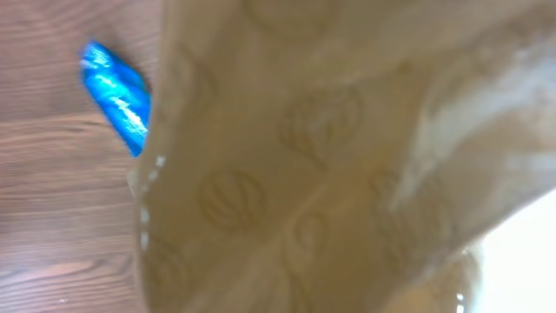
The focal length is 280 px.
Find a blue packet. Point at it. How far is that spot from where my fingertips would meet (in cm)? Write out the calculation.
Where the fingertips would meet: pixel (276, 257), depth ≈ 9.5 cm
Blue packet: pixel (115, 83), depth ≈ 22.2 cm
Ahead = object depth - fingertip depth = 22.2 - 9.5 = 12.7 cm
Right of the fingertips ≈ -12.9 cm
Down from the fingertips ≈ -9.2 cm
Total distance = sqrt(ahead^2 + right^2 + down^2) = sqrt(12.7^2 + (-12.9)^2 + (-9.2)^2) = 20.3 cm
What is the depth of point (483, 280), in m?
0.35
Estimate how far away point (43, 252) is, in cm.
31.0
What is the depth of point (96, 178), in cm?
28.9
